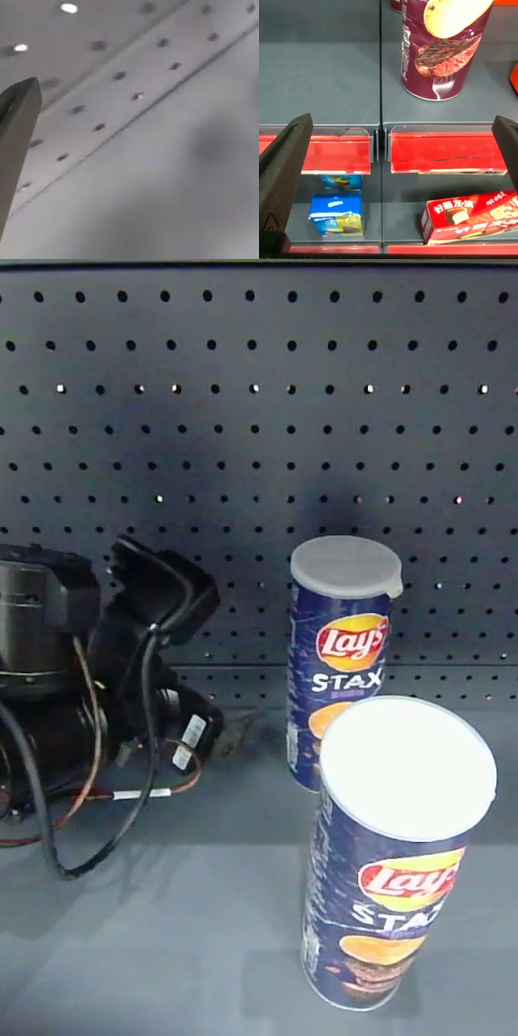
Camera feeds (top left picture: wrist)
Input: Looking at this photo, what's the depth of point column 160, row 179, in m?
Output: 0.206 m from the camera.
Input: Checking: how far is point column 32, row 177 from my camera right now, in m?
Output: Its depth is about 0.208 m.
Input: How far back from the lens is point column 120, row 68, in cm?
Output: It's roughly 18.4 cm from the lens.
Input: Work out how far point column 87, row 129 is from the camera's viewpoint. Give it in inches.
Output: Looks like 8.1 in.
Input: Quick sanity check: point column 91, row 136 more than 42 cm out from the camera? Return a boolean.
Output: False
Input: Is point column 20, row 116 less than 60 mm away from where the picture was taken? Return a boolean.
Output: False
